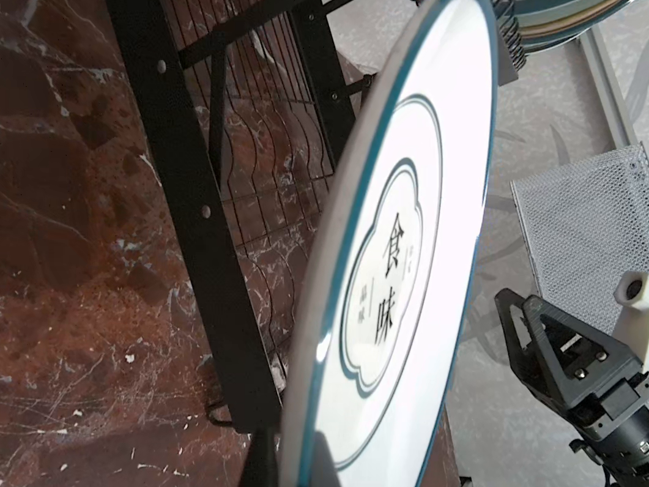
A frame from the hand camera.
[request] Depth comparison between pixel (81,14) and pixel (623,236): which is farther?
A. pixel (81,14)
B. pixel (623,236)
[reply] B. pixel (623,236)
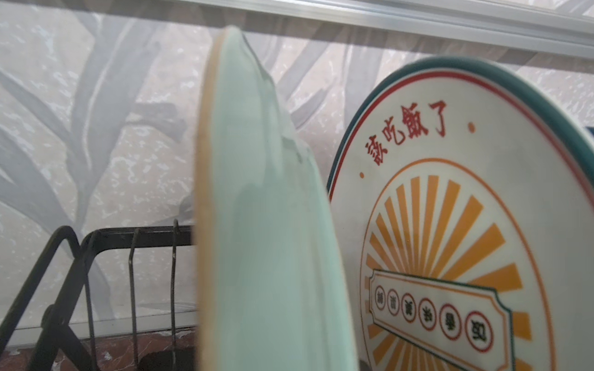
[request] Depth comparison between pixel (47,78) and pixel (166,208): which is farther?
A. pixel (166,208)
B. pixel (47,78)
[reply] A. pixel (166,208)
